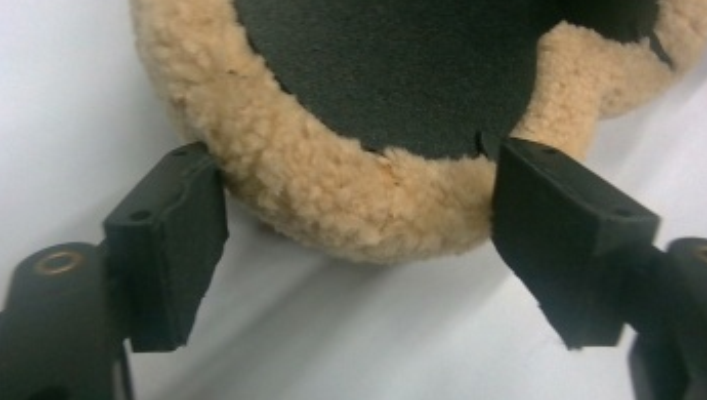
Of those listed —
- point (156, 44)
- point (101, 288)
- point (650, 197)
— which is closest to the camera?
point (101, 288)

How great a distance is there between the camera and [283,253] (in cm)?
12.3

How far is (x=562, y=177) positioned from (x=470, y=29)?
0.178 feet

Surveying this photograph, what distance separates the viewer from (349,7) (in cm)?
10.3

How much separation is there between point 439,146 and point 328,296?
5.1cm

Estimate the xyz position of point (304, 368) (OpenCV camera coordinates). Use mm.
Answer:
(-13, 43, 113)

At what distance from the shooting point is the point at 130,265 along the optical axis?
66mm

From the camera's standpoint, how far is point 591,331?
0.08 meters

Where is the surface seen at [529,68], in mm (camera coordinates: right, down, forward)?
(49, -36, 125)

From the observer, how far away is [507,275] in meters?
0.14

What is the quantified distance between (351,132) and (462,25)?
4.6 cm

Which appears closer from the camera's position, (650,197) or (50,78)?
(50,78)

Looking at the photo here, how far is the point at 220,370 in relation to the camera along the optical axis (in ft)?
0.35

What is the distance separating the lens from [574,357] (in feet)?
0.47

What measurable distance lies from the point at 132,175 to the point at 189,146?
0.04 m

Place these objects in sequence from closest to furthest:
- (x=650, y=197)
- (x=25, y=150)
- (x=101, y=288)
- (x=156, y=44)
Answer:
(x=101, y=288) < (x=156, y=44) < (x=25, y=150) < (x=650, y=197)

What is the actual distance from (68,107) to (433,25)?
10.0 centimetres

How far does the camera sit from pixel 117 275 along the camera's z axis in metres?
0.07

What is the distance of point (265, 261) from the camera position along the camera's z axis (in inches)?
4.74

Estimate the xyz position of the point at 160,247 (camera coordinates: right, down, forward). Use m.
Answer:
(-0.029, 0.007, 0.066)

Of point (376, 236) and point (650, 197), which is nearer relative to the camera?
point (376, 236)

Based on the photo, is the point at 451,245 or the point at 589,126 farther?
the point at 589,126

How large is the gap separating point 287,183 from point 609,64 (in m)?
0.11
